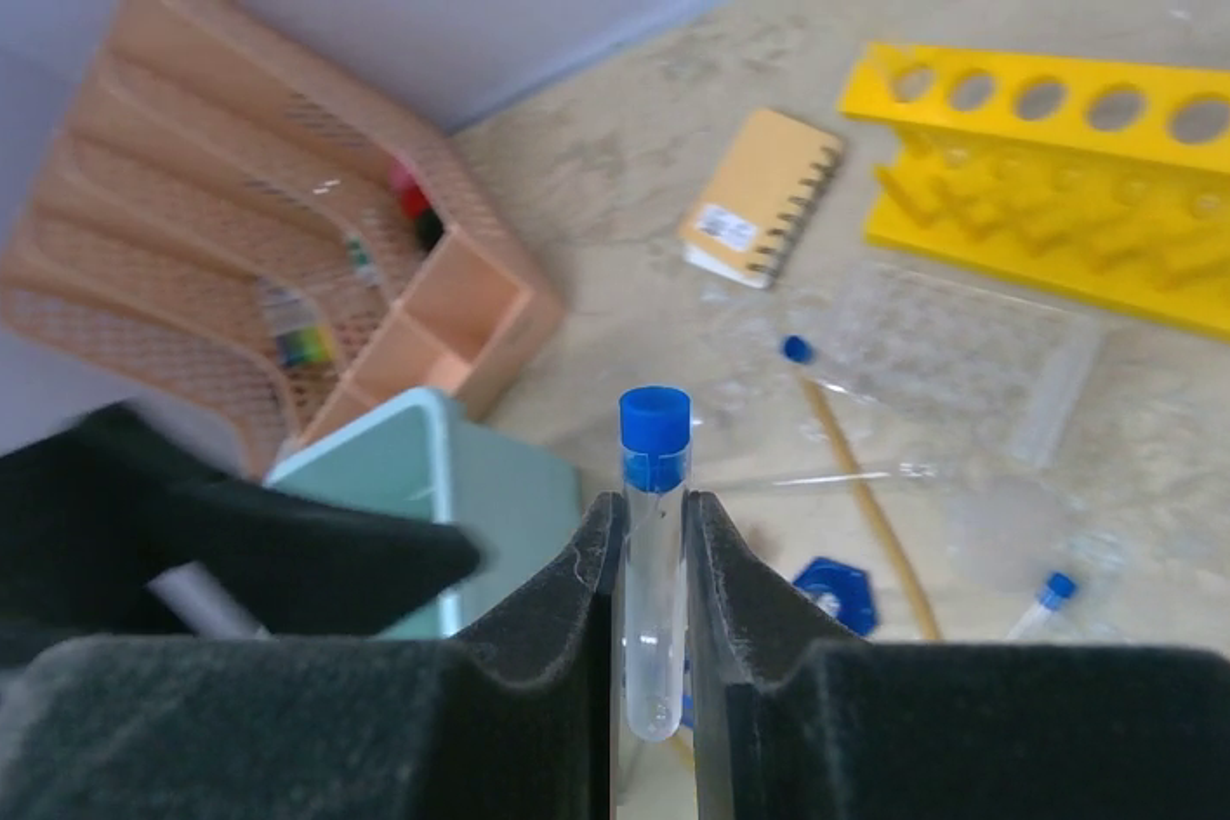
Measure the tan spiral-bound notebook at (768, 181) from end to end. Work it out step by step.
Physical size: about 11.4 cm
Opposite edges: (716, 274), (803, 121)
Apparent size = sqrt((803 - 716)^2 + (274 - 121)^2) = 176 px
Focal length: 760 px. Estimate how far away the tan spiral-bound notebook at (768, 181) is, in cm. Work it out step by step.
Depth = focal length * physical size / apparent size = 760 * 11.4 / 176 = 49.2 cm
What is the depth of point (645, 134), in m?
0.600
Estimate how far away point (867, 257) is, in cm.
46.3
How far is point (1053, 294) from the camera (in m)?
0.392
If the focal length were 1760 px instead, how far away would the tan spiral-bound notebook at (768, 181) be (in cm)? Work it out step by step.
Depth = focal length * physical size / apparent size = 1760 * 11.4 / 176 = 114.0 cm
